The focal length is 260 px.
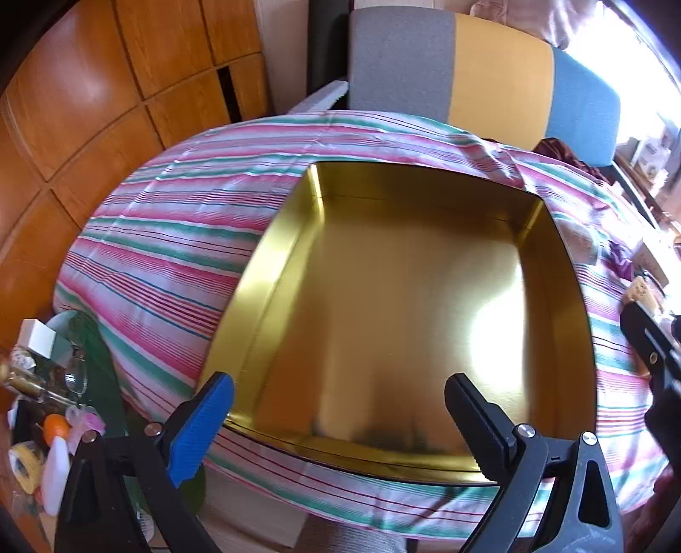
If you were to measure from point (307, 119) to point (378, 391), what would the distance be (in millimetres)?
500

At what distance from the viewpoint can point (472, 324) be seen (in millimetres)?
202

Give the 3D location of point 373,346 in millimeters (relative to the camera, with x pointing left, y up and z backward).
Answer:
(-27, -38, -201)

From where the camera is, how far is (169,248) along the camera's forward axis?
28.8 cm

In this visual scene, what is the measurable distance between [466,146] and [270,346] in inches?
17.22

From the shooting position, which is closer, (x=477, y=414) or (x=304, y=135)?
(x=477, y=414)

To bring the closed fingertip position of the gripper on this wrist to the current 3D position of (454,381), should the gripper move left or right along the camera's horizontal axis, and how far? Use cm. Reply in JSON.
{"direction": "right", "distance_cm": 5.0}

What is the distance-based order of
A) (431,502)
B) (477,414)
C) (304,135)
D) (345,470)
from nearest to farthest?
(477,414)
(345,470)
(431,502)
(304,135)

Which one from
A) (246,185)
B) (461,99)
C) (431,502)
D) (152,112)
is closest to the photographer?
(431,502)

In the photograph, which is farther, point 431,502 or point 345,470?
point 431,502

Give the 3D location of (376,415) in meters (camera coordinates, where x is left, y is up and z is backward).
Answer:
(-0.027, -0.085, -0.173)

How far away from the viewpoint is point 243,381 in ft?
0.628

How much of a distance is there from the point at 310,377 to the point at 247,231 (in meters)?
0.190

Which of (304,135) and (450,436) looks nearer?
(450,436)

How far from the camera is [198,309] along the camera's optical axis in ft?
0.767

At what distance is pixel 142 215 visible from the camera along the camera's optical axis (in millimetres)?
346

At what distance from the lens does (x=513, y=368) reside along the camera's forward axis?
17.7cm

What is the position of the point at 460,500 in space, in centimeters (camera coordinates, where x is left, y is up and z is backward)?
(-8.8, -14.7, -13.0)

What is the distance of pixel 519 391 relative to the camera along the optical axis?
0.546 feet

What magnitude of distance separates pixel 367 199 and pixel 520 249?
0.626 feet

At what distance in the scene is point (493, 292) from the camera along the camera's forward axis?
0.711 ft

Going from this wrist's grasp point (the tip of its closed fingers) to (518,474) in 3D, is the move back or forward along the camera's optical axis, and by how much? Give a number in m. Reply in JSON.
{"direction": "back", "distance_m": 0.083}

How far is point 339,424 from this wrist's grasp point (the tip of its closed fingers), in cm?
6.9

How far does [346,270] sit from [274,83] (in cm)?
133.9

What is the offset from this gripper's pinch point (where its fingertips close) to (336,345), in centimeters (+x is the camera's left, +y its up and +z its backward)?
(0.2, -0.3, -7.3)

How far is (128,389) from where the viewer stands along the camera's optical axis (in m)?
0.194

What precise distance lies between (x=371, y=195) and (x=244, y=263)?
0.165 metres
